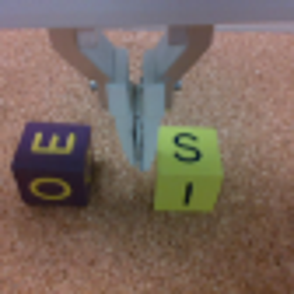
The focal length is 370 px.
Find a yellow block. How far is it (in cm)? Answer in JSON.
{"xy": [190, 173], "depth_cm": 18.6}
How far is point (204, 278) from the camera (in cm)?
18.3
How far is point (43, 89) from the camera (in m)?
0.28
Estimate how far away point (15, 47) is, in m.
0.32
